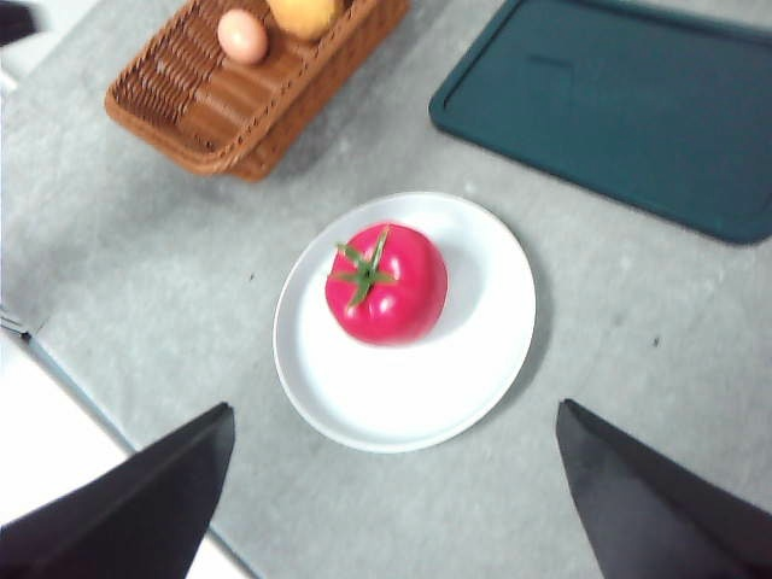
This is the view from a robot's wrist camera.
Operator: quick one: x, y, z of the pink egg from the camera in meters? axes x forward, y left, z up.
Robot: (0.500, 0.140, 0.231)
